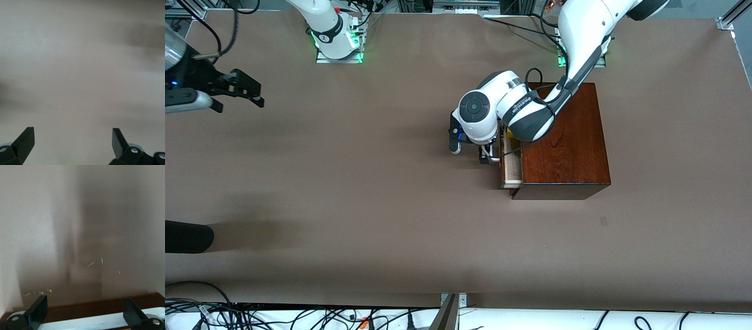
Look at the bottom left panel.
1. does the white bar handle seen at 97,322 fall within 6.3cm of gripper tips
Yes
